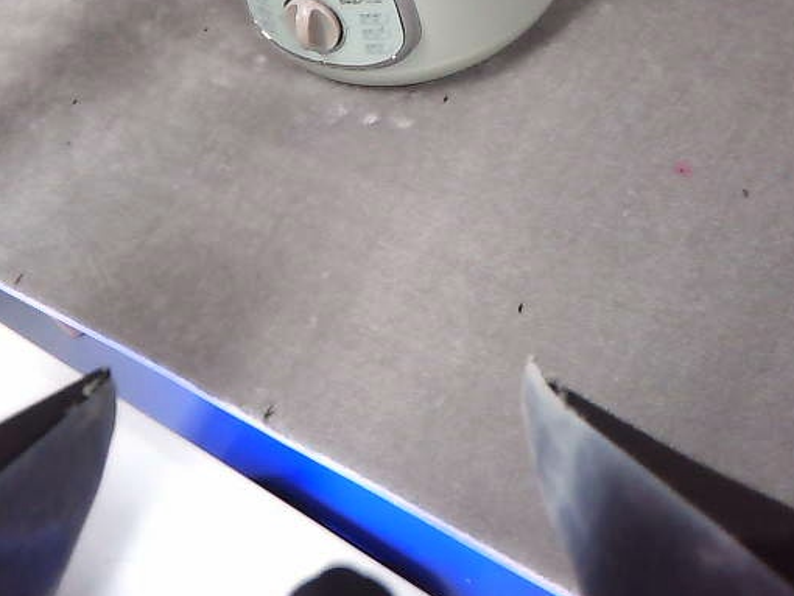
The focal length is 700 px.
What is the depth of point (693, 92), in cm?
45.0
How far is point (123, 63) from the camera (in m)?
0.578
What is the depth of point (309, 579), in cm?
37.0
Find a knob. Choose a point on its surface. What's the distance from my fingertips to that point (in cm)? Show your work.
Where the fingertips would meet: pixel (331, 386), depth ≈ 13.4 cm
Knob: pixel (316, 28), depth ≈ 43.2 cm
Forward = object depth - fingertip depth = 43.2 - 13.4 = 29.8 cm
Right of the fingertips ≈ -0.9 cm
Down from the fingertips ≈ -16.3 cm
Straight-line distance = √(forward² + right² + down²) = √(29.8² + (-0.9)² + (-16.3)²) = 34.0 cm
